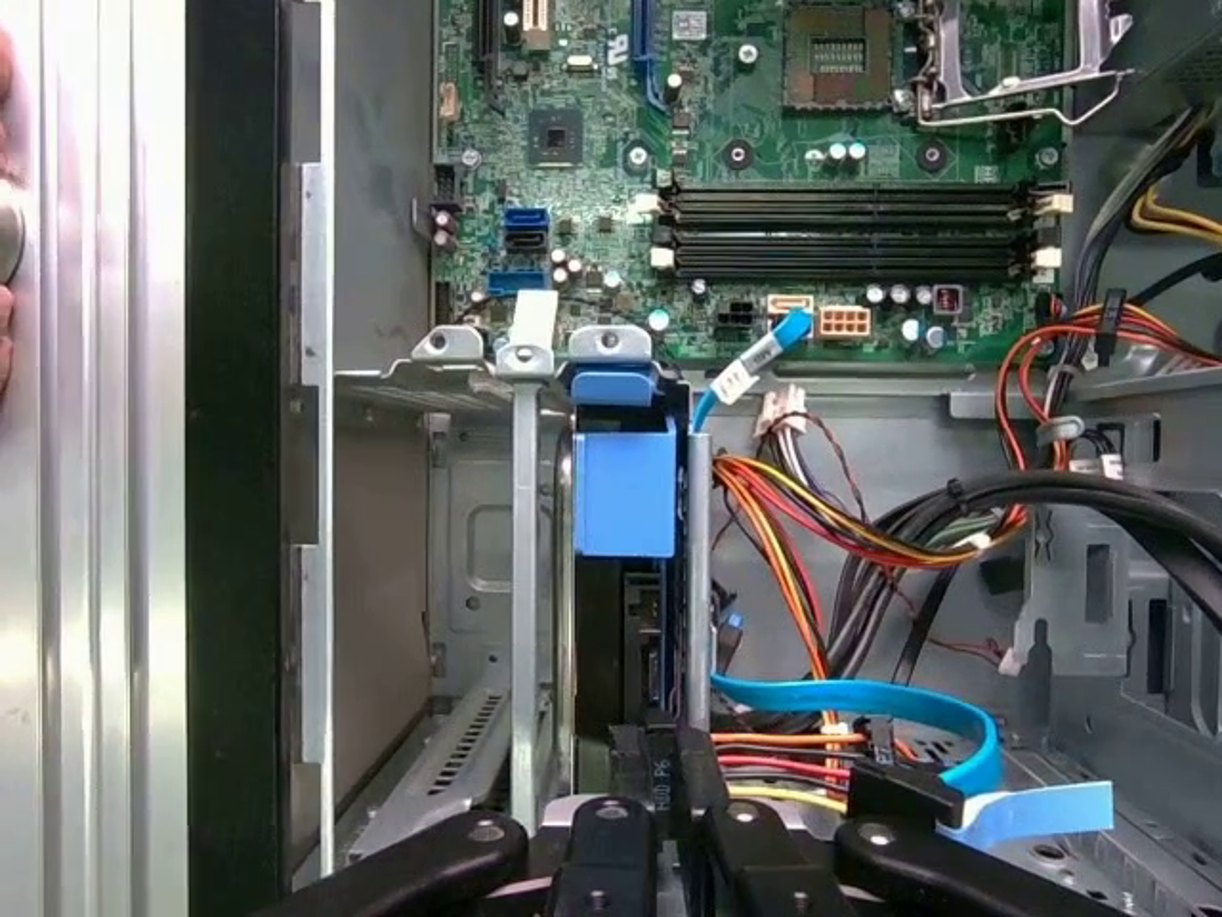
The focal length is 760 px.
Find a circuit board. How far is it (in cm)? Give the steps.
Pixel: (566, 128)
Opposite edges: (440, 182), (1054, 182)
Span in the image = 1054 − 440 = 614 px
Actual span ≈ 23.8 cm
Depth = focal length × actual span / span in the image = 760 × 23.8 / 614 = 29.5 cm
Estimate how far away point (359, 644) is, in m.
0.226
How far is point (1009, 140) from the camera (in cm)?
28.7
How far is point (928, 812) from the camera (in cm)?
10.6
